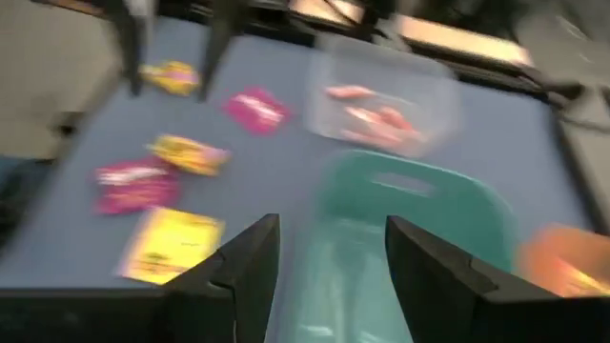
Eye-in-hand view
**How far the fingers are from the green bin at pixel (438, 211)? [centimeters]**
approx 26.4 cm

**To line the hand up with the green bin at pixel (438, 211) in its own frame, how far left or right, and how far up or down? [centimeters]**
right 13.2 cm, down 10.2 cm

